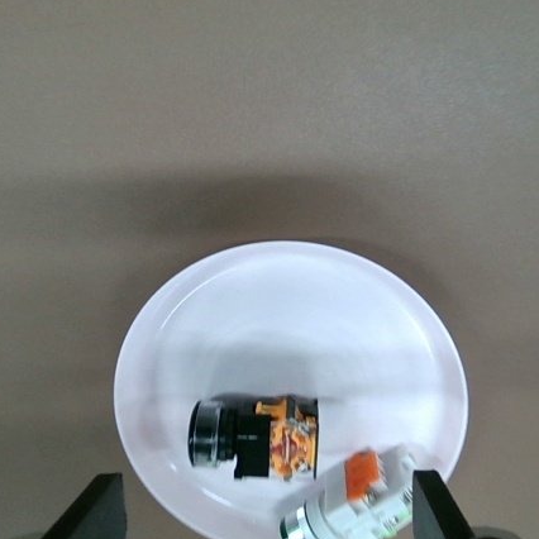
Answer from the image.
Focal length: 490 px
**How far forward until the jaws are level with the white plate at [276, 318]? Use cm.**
10.0 cm

